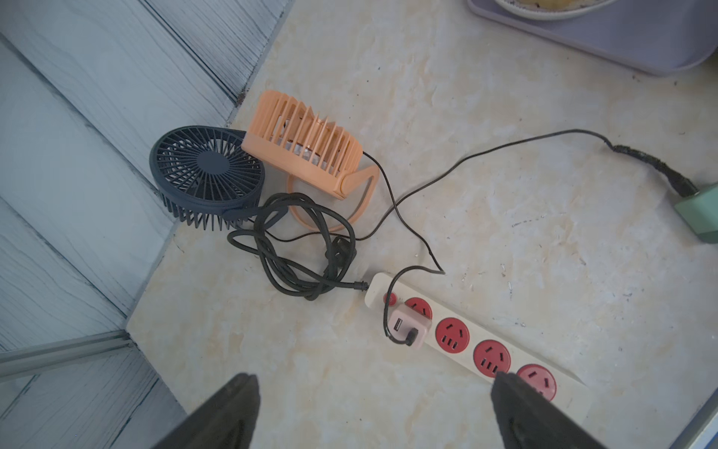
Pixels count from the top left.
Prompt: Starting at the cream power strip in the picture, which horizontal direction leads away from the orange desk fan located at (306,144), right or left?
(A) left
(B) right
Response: B

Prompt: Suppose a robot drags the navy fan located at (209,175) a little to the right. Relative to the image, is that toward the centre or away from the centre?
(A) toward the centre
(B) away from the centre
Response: A

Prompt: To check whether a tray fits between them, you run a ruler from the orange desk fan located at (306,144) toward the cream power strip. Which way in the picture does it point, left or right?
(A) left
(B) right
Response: B

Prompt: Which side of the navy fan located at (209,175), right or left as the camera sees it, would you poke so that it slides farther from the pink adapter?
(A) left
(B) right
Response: B

